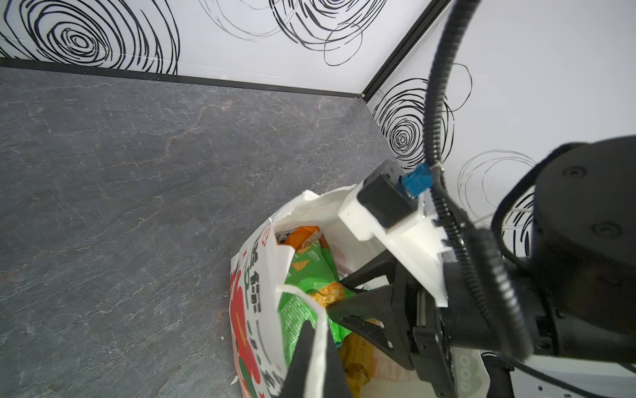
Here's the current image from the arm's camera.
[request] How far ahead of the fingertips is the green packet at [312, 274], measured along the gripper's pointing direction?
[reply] 10.7 cm
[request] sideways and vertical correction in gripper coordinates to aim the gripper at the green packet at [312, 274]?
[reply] left: 0.4 cm, then down: 7.5 cm
